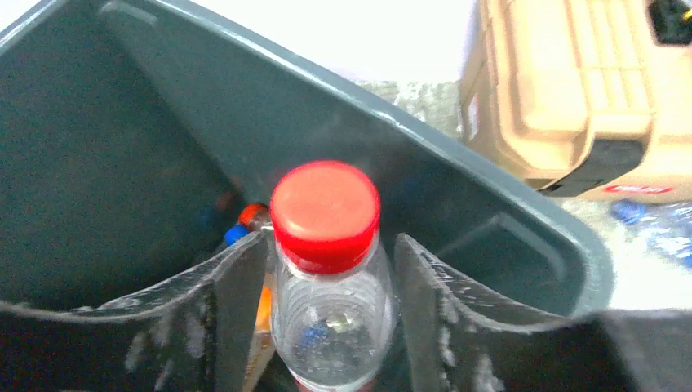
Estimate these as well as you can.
Query: Relative to the camera, what is the 3D location of the red-labelled bottle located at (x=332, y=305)? Give three values in centimetres along the axes x right, y down, z forward.
Result: (-0.5, 4.2, 13.9)
